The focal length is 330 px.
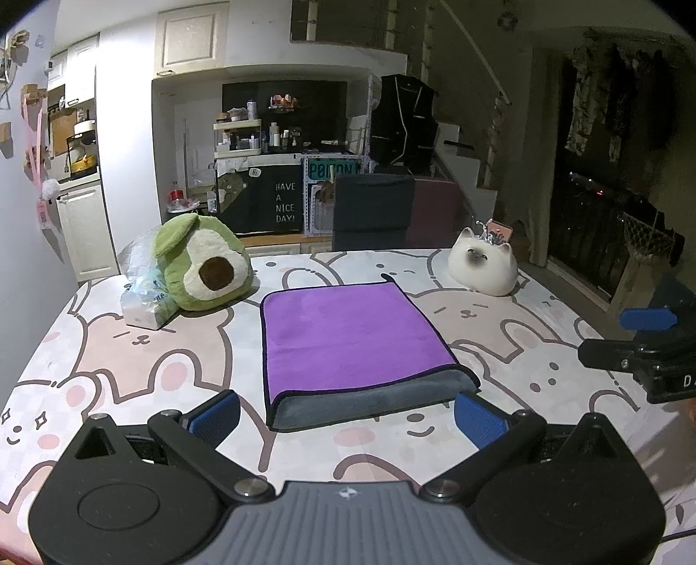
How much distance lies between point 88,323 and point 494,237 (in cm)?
90.1

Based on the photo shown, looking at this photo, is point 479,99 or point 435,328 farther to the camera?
point 479,99

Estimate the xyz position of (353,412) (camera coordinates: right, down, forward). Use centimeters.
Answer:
(0.9, 11.7, 39.1)

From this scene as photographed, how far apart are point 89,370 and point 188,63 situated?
77.57 inches

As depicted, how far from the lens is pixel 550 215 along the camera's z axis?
8.756ft

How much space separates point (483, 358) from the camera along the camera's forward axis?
504mm

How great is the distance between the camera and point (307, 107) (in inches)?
81.94

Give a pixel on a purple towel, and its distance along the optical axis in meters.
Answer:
[348,335], 0.533 meters

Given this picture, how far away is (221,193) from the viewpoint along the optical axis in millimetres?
2022

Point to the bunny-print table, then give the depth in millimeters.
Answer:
(131,348), 470 millimeters

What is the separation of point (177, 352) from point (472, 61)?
2628 millimetres

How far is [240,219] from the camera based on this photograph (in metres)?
2.15

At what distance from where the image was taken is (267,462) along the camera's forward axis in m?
0.33

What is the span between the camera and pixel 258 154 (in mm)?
1946

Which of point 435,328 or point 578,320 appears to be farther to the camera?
point 578,320

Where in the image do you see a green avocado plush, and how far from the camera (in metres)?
[202, 263], 0.540 metres

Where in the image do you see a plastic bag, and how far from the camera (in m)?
(146, 291), 0.490 m

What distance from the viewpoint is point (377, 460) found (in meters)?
0.34

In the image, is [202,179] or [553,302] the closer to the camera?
[553,302]

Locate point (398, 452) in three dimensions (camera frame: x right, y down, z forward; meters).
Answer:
(0.061, 0.158, 0.355)

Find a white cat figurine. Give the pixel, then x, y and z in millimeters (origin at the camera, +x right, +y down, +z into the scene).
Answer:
(483,263), at (298, -118, 660)

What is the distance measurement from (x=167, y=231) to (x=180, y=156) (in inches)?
82.54
